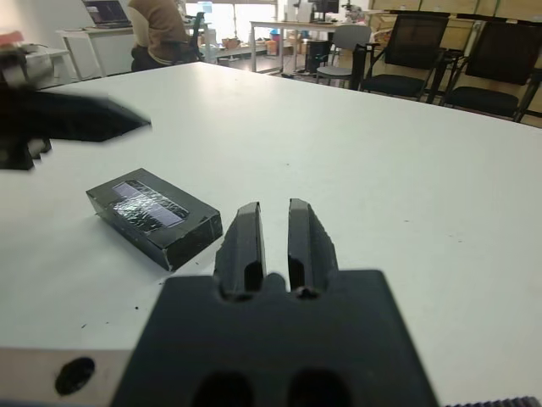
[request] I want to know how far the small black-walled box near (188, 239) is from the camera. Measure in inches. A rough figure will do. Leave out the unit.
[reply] 8
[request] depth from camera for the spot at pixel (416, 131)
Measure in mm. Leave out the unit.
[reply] 406
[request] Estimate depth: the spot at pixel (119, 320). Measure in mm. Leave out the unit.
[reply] 161
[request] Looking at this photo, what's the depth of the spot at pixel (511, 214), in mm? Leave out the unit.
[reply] 247
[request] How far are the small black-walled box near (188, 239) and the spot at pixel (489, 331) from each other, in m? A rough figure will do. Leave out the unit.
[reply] 0.21
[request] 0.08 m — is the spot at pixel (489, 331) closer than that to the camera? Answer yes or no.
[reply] No.
